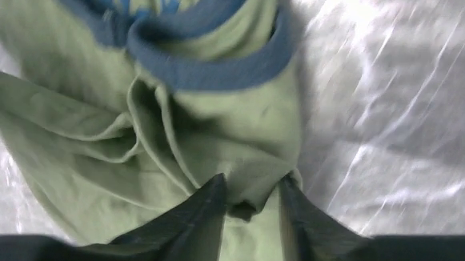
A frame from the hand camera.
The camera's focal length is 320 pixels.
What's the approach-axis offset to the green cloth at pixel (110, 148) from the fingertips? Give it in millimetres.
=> It's 39 mm.
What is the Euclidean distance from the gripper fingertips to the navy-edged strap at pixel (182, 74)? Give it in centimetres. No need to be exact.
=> I estimate 6 cm.
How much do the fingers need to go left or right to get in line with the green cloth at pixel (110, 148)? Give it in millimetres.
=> 89 mm to the left, more or less.
